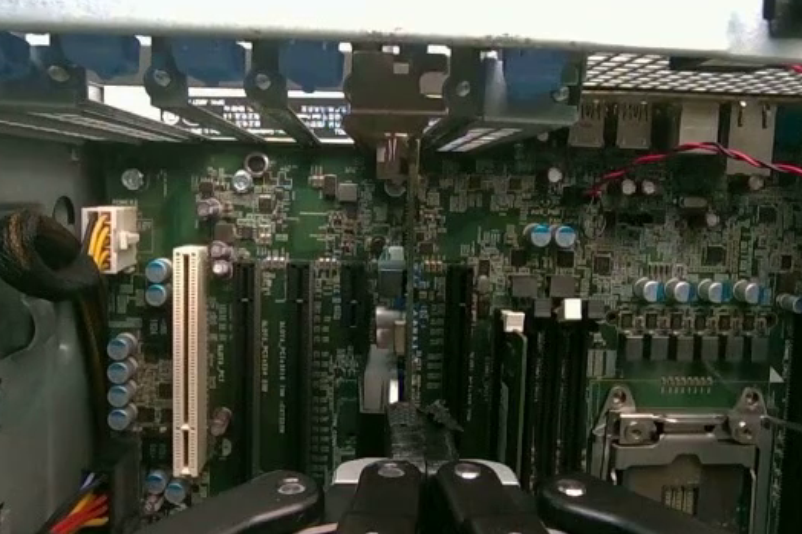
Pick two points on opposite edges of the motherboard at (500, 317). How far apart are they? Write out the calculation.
Real span ≈ 27.3 cm
Edge pixels: (110, 304), (792, 328)
Apparent span = √((792 − 110)² + (328 − 304)²) = 682 px
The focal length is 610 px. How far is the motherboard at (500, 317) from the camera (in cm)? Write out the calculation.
Distance from the camera = focal length × real span / apparent span = 610 × 27.3 / 682 = 24.4 cm
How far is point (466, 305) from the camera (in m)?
0.232
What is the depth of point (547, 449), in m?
0.240
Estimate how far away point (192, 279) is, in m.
0.219
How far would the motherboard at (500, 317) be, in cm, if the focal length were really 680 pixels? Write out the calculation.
Distance from the camera = focal length × real span / apparent span = 680 × 27.3 / 682 = 27.2 cm
